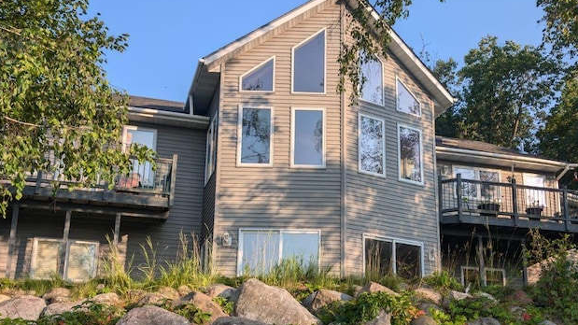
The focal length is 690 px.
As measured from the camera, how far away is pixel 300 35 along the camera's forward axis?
17.1 metres

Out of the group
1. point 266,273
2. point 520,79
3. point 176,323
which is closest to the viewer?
point 176,323

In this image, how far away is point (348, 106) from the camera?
16.4 m

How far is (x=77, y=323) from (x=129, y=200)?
7.58 meters

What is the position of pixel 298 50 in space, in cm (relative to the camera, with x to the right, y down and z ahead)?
(24, -271, 1700)

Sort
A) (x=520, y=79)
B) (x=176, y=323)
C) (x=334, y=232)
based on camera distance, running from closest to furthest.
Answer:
(x=176, y=323) → (x=334, y=232) → (x=520, y=79)

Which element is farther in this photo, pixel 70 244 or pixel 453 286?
pixel 70 244

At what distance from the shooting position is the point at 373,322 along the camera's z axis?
802 cm

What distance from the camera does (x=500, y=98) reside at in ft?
116

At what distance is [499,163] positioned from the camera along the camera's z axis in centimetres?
2041

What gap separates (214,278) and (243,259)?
4.28 meters

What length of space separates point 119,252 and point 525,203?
36.2ft

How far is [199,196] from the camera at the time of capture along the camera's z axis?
17593mm

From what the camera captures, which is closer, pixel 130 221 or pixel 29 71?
pixel 29 71

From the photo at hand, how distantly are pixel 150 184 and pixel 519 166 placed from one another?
437 inches

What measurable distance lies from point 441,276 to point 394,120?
724cm

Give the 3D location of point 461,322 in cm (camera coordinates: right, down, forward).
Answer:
(214, 199, 838)

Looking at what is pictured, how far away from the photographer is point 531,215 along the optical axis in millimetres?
18354

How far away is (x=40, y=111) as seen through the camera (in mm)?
10568

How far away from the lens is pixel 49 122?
10.0 meters

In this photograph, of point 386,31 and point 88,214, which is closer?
point 386,31

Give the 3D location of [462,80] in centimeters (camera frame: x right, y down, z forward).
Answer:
(951, -447, 3755)

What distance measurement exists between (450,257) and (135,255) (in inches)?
342
